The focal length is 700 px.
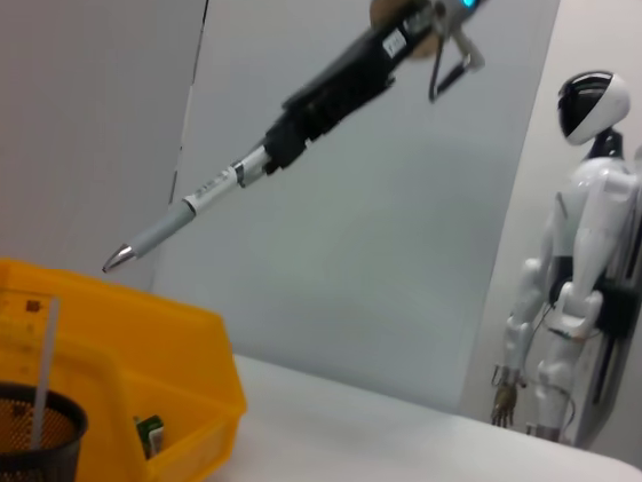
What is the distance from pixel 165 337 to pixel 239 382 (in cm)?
6.4

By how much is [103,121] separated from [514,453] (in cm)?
53.2

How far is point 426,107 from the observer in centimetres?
81.3

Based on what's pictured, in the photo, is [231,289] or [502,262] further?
[502,262]

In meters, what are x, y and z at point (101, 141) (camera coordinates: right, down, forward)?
(-0.221, -0.100, 0.698)

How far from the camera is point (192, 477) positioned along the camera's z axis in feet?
1.43

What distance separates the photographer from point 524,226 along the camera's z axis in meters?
2.50

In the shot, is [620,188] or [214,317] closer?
[214,317]

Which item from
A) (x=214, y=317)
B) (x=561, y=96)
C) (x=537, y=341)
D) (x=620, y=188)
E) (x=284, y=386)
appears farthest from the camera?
(x=537, y=341)

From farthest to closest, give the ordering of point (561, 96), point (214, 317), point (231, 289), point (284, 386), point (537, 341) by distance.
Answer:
point (537, 341) → point (561, 96) → point (231, 289) → point (284, 386) → point (214, 317)

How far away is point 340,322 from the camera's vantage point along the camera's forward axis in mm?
843

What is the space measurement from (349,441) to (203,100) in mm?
458

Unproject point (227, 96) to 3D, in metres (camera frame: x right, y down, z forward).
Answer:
(-0.116, -0.178, 0.862)

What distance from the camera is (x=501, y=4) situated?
791mm

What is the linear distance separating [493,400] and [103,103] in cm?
218.9

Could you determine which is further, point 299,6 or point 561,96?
point 561,96

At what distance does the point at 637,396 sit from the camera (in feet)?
6.52

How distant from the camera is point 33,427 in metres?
0.32

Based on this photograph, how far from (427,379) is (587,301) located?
1.25m

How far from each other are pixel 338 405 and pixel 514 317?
1834 mm

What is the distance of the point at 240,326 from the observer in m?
0.87

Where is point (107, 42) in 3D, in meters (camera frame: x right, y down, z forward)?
(-0.205, -0.190, 0.670)

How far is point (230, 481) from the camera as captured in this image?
1.691 ft
